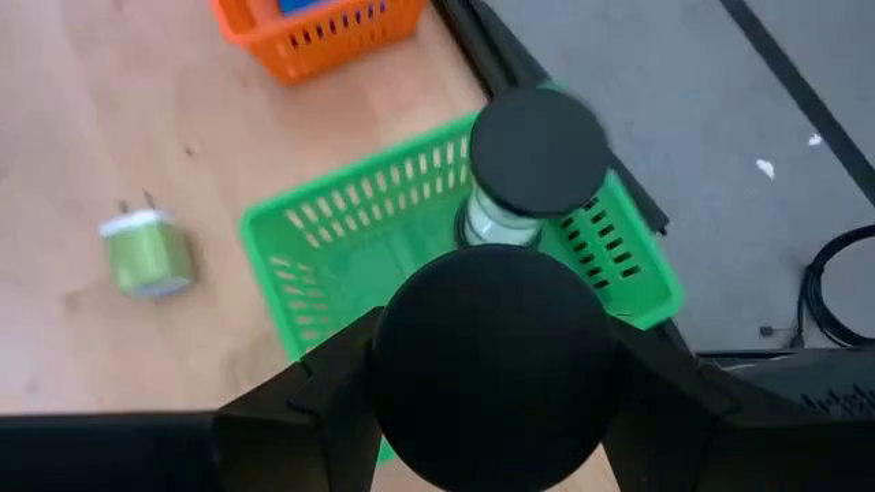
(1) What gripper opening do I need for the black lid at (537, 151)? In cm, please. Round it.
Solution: 4
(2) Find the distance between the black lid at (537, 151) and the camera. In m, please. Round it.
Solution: 0.14
